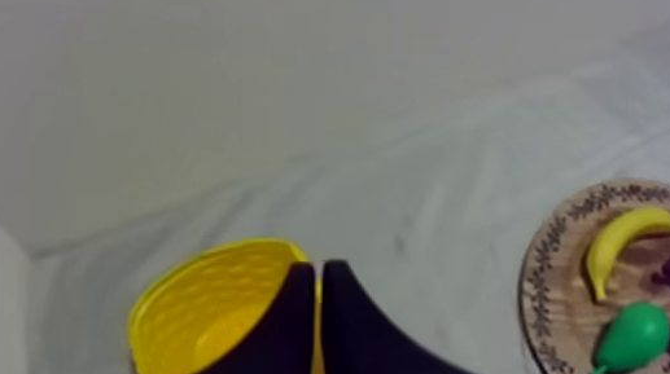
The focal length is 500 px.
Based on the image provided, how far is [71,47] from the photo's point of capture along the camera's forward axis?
1.637ft

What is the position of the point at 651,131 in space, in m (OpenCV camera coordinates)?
(0.479, -0.081, 0.644)

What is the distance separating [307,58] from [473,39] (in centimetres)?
24.7

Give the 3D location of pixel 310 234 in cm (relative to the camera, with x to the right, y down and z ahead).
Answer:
(-3.2, 6.2, 64.4)

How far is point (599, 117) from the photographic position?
2.232 ft

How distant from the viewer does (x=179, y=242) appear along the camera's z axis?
0.666 metres

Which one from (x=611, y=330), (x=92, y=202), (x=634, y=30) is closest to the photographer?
(x=611, y=330)

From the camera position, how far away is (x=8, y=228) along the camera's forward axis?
24.58 inches

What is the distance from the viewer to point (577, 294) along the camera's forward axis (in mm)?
518

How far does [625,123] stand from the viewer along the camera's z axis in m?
0.662

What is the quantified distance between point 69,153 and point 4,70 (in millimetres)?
146

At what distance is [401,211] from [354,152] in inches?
5.00

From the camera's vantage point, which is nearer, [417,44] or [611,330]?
[611,330]

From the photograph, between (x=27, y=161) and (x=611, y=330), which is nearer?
(x=611, y=330)

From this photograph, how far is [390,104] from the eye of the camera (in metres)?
0.715

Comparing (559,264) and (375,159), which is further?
(375,159)

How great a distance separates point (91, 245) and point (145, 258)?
0.103 metres

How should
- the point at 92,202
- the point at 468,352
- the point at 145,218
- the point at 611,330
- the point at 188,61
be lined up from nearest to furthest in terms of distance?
1. the point at 611,330
2. the point at 468,352
3. the point at 188,61
4. the point at 92,202
5. the point at 145,218

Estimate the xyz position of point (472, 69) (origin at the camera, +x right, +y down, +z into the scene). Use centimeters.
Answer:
(20.7, -17.5, 71.9)

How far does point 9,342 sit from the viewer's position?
0.542 metres

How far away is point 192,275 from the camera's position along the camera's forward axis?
511 mm

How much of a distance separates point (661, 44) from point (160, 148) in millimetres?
880

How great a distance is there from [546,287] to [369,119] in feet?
1.129
